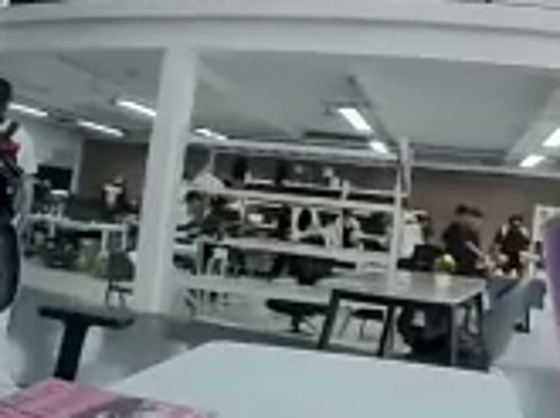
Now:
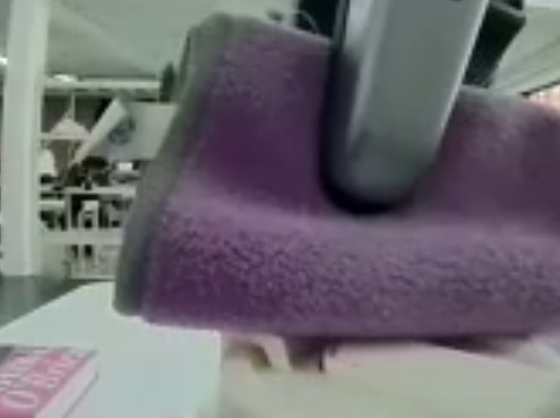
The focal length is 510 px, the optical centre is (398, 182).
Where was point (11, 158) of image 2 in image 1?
[152, 203]
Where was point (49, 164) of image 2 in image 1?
[185, 212]
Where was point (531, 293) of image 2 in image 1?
moved
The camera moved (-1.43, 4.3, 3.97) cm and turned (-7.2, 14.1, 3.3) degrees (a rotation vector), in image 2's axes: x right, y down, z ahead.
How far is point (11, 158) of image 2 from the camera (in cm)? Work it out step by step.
In image 1: (152, 203)
Lens distortion: too large to triangulate
Estimated depth ≈ 339.2 cm
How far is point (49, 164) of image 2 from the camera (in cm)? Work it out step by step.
In image 1: (185, 212)
Lens distortion: too large to triangulate
Estimated depth ≈ 399.9 cm
